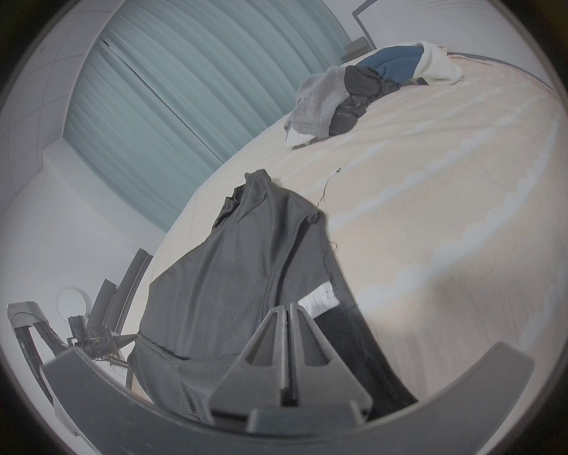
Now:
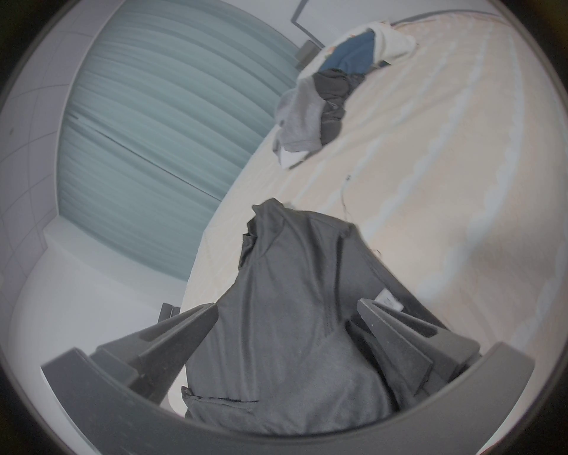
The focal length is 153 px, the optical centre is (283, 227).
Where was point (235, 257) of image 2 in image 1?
[214, 217]
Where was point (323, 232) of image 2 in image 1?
[294, 212]
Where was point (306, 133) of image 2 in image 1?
[317, 117]
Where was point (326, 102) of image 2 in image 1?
[349, 96]
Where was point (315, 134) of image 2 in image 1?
[326, 121]
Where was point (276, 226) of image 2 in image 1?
[258, 196]
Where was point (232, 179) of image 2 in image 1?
[240, 146]
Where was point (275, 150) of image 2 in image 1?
[286, 127]
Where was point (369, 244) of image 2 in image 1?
[331, 235]
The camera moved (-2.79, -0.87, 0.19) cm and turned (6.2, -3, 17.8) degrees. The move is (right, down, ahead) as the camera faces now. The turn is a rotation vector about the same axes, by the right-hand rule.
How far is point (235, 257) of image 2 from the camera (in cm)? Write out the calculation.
Same point in image 1: (214, 217)
Lens distortion: small
Corrected for the turn = (214, 217) rotated by (-6.2, 3, -17.8) degrees = (226, 253)
Shift in x = 226 - 235 = -9 px, too small to triangulate
Depth ~ 39.7 cm
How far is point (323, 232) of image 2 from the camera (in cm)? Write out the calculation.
Same point in image 1: (294, 212)
Lens distortion: small
Corrected for the turn = (294, 212) rotated by (-6.2, 3, -17.8) degrees = (299, 224)
Shift in x = 299 - 323 = -24 px
Pixels from centre = 299 - 283 = 16 px
Depth = (focal length * move right - pixels from centre * move ahead) / shift = (153 * (-2.79) - 16 * 0.19) / (-24) = (-426.87 - 3.04) / (-24) = -429.91 / (-24) = 17.9 cm
